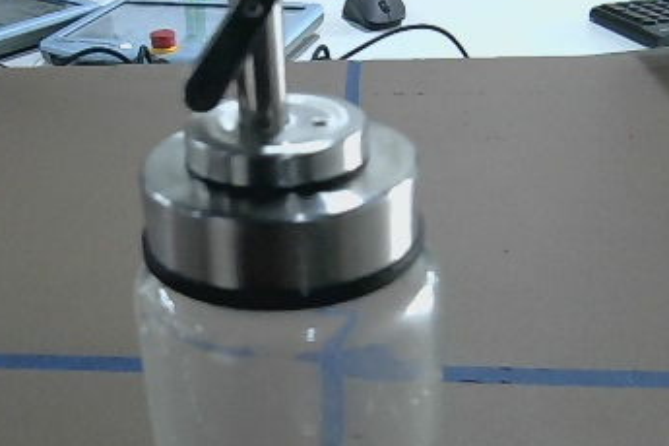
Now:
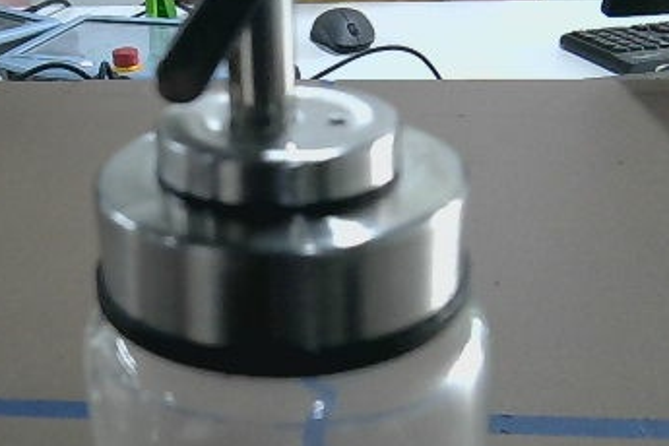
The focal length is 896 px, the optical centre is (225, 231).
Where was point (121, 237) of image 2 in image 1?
[160, 211]
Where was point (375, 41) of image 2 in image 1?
[405, 19]
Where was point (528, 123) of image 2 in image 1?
[545, 99]
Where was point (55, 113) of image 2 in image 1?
[98, 96]
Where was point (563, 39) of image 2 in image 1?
[592, 12]
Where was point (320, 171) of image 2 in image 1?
[306, 161]
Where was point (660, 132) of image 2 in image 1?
out of view
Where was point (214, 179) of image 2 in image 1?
[228, 168]
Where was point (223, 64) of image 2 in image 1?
[233, 82]
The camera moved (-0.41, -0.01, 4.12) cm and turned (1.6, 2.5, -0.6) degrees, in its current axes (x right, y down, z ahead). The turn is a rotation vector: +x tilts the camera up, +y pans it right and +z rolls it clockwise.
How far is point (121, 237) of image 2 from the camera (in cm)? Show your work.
Same point in image 1: (160, 211)
Lens distortion: small
Corrected for the turn = (160, 211) rotated by (-1.6, -2.5, 0.6) degrees = (121, 235)
Disparity in y = 235 - 237 = -2 px, too small to triangulate
Estimated depth ~ 11.0 cm
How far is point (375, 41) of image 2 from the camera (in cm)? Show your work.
Same point in image 1: (405, 19)
Lens distortion: small
Corrected for the turn = (405, 19) rotated by (-1.6, -2.5, 0.6) degrees = (366, 48)
Disparity in x = 366 - 375 = -9 px, too small to triangulate
Estimated depth ~ 114.6 cm
